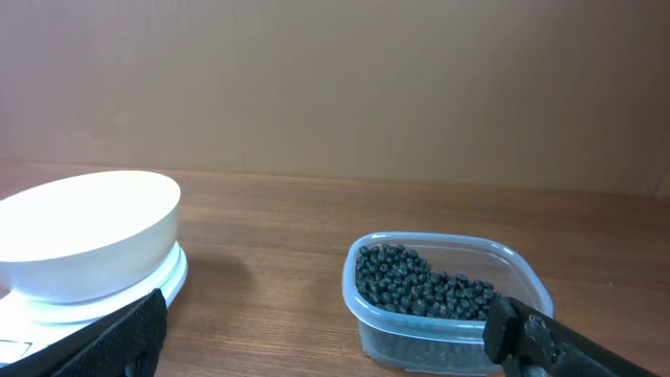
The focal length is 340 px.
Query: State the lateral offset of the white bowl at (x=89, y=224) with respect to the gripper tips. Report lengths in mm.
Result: About 271 mm left.
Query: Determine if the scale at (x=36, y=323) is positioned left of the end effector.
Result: yes
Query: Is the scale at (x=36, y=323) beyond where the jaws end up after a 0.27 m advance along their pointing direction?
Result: no
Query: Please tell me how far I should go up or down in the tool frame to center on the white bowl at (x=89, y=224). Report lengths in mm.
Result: You'd move 121 mm down.
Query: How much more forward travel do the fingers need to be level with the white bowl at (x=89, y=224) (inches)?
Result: Approx. 9.8 in.
